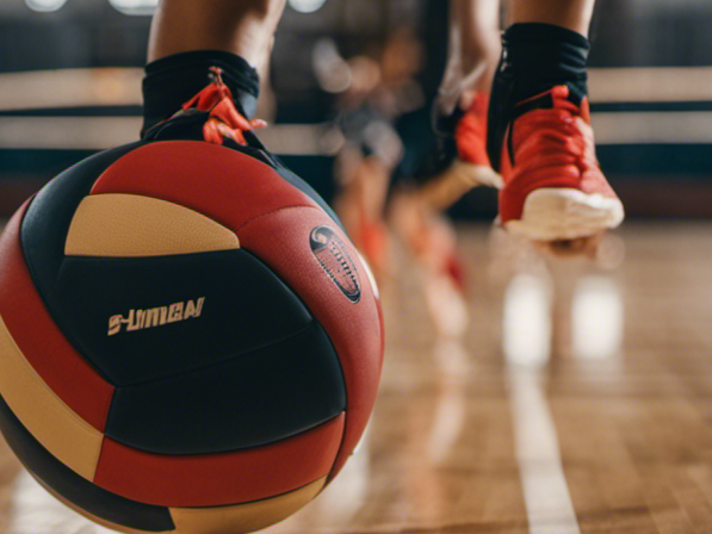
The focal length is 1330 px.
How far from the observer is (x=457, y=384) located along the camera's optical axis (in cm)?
337

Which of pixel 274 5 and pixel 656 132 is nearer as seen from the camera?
pixel 274 5

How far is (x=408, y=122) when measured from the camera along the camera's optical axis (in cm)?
633

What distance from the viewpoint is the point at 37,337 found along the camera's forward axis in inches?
58.1

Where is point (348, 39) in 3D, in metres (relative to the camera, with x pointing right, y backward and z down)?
(-0.08, -14.49, -2.48)

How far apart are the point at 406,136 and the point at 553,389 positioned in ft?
10.4

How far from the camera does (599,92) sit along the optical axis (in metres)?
13.7

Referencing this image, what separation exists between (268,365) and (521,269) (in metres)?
6.42

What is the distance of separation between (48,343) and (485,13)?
121 centimetres

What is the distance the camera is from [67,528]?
1730 millimetres

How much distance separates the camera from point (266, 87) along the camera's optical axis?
41.6 feet

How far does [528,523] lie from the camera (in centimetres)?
182

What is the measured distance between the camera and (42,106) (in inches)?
565

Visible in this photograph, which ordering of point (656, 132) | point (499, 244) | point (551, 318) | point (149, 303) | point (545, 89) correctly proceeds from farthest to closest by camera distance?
point (656, 132), point (499, 244), point (551, 318), point (545, 89), point (149, 303)

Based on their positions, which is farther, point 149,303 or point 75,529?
point 75,529

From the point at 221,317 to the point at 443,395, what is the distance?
1799mm

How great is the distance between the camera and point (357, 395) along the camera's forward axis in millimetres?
1561

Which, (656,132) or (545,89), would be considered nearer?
(545,89)

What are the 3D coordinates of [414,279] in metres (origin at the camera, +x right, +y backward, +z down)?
(0.31, -7.22, 0.07)

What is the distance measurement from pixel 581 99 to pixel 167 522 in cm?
75

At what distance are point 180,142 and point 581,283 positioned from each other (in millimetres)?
5599

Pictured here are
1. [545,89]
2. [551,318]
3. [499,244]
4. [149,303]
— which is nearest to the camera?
[149,303]

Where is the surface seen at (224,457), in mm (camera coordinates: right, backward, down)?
(-145, -1459, 209)
